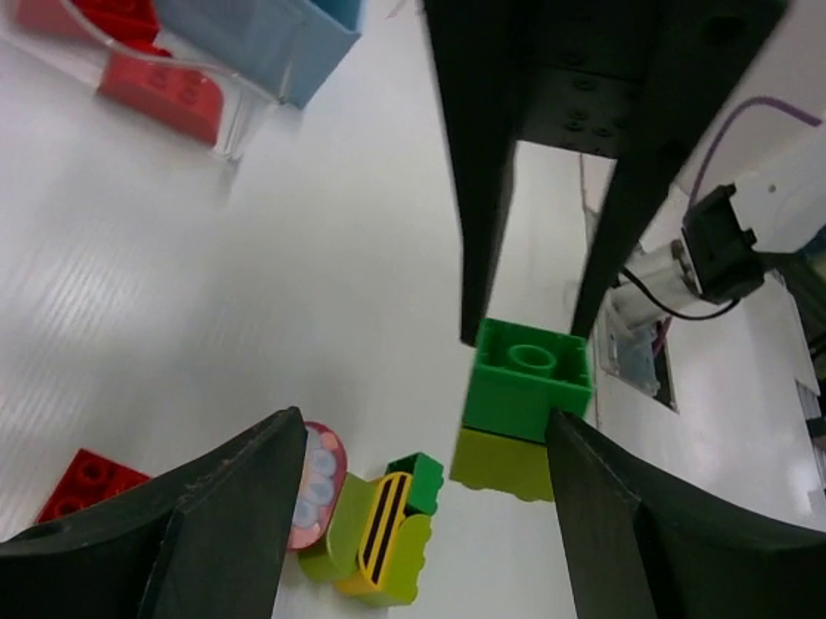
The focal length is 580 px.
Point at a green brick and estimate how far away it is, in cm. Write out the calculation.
Pixel: (530, 372)
Opposite edges: (472, 372), (590, 396)
Span in the image = √((590 - 472)² + (396 - 372)²) = 120 px
Actual span ≈ 3.1 cm
Depth = focal length · actual span / span in the image = 580 · 3.1 / 120 = 15.0 cm
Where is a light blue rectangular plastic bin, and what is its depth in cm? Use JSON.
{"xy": [248, 33], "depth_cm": 35.4}
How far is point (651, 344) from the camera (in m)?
0.613
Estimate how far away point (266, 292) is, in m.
0.335
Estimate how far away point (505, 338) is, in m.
0.175
